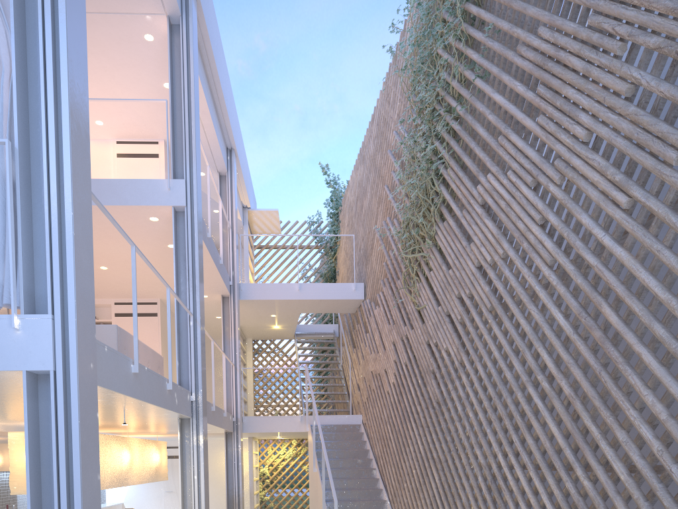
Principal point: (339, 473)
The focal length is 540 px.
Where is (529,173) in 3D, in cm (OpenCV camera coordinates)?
(77, -121, 221)

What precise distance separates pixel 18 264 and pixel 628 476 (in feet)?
6.58

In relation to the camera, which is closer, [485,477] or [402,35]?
[485,477]

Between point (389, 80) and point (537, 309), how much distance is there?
3.45 m

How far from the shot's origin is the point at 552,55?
2009 mm

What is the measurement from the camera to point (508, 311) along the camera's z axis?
2730 mm

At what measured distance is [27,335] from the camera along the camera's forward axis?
1.61 metres

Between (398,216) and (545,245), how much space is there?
2.30 meters

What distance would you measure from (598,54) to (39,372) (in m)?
2.03

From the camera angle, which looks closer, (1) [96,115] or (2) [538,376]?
(2) [538,376]

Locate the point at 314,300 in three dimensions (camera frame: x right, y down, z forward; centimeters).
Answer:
(-25, -176, 553)

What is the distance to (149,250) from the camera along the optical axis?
4150 mm

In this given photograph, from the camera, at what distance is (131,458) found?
4729 mm

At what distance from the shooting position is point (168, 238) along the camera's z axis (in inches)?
154

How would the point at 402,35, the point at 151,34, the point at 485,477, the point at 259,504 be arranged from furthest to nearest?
the point at 259,504 → the point at 402,35 → the point at 151,34 → the point at 485,477

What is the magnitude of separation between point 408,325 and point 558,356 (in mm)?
1906

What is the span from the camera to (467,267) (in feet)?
9.30

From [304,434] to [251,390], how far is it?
1.51m

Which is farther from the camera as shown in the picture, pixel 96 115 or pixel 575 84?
pixel 96 115

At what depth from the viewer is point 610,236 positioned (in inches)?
68.0

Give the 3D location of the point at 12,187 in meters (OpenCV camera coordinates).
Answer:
(-0.95, -0.83, 1.58)

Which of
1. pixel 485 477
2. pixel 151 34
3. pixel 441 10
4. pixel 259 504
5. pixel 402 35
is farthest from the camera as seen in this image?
pixel 259 504

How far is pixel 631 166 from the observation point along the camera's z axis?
66.9 inches
